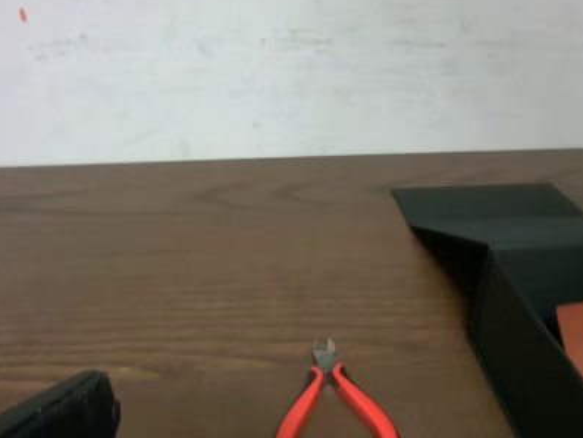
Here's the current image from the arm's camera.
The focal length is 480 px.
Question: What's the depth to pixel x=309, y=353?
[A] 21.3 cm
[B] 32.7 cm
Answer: [B] 32.7 cm

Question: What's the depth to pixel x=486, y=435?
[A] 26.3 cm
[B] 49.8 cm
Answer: [A] 26.3 cm

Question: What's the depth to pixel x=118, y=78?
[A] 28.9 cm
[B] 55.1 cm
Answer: [B] 55.1 cm

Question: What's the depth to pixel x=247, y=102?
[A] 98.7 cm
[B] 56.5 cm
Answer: [B] 56.5 cm

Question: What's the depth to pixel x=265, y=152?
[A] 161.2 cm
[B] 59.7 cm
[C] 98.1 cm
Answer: [B] 59.7 cm

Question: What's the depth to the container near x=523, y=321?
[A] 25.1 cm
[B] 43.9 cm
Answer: [A] 25.1 cm

